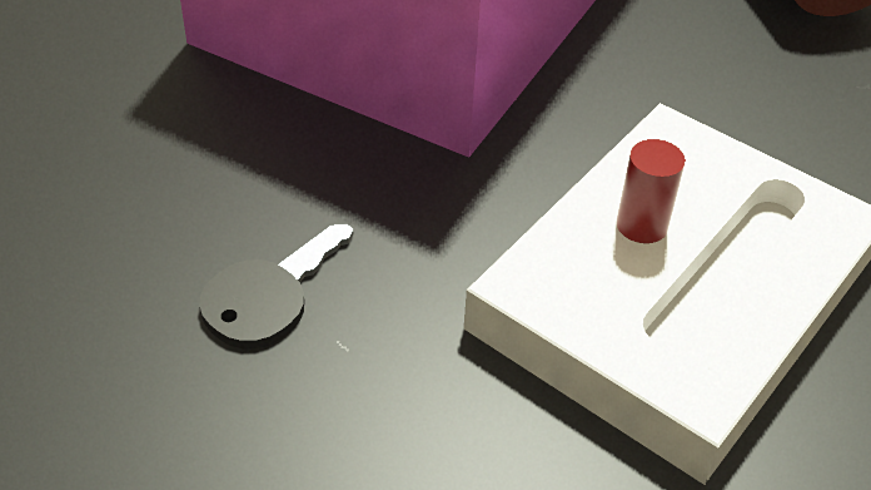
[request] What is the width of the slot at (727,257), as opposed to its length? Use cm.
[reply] Approx. 1 cm
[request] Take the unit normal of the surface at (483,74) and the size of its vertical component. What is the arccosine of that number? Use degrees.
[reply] Approx. 90 deg
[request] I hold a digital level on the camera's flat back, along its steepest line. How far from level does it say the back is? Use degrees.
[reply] Approx. 42 deg
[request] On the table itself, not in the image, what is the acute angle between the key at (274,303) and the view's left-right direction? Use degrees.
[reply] Approx. 48 deg
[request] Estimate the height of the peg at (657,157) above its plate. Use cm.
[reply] Approx. 2 cm
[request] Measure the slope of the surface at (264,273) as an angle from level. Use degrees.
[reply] Approx. 0 deg
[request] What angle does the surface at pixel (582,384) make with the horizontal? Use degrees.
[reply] Approx. 90 deg
